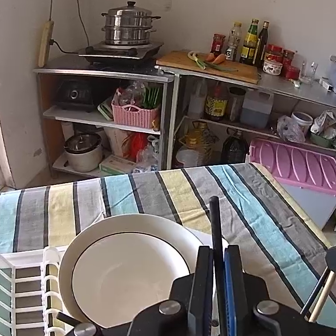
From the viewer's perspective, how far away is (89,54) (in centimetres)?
116.7

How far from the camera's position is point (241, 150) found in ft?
5.084

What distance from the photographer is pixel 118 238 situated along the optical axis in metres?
0.286

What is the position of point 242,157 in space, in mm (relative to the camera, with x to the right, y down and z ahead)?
(435, -66, 1563)

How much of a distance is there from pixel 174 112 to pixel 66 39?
80.4 cm

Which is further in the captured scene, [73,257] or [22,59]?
[22,59]

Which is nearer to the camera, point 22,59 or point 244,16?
point 22,59

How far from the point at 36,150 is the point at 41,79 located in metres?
0.398

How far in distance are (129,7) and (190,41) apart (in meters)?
0.433

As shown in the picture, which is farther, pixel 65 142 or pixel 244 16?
pixel 65 142

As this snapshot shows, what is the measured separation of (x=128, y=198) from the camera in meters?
0.450

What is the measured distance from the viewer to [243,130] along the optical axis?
1541 millimetres

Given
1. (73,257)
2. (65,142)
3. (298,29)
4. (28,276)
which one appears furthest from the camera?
(65,142)

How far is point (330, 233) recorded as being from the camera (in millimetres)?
1312

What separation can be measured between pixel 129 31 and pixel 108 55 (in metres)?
0.174

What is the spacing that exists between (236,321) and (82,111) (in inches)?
57.64

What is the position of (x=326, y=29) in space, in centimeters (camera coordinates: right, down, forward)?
(83.3, -79.7, 118.3)

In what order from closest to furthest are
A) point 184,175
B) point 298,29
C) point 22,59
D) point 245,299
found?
point 245,299 → point 184,175 → point 22,59 → point 298,29

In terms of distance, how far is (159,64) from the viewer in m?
1.116

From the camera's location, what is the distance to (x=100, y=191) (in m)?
0.457

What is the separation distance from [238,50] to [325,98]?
563mm

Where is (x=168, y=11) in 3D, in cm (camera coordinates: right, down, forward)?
(-3.4, -89.6, 138.7)

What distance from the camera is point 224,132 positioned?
159.2 centimetres
